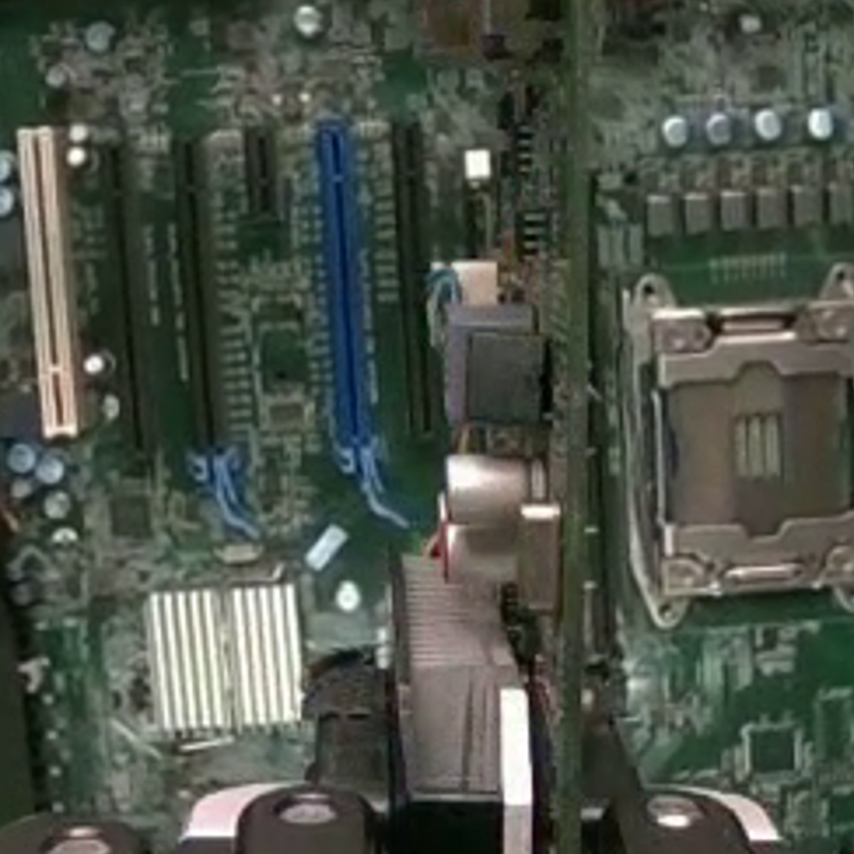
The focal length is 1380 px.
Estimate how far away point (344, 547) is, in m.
0.40
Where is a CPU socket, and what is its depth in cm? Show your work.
Location: (754, 456)
Endpoints: (745, 306), (766, 592)
Size in the image = sqrt((766 - 745)^2 + (592 - 306)^2) = 287 px
Actual size: about 8.3 cm
Distance from the camera = focal length * actual size / size in the image = 1380 * 8.3 / 287 = 39.9 cm
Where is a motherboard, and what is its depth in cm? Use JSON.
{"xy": [334, 292], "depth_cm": 38.5}
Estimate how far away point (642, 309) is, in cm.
39.3
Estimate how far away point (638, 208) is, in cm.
39.1
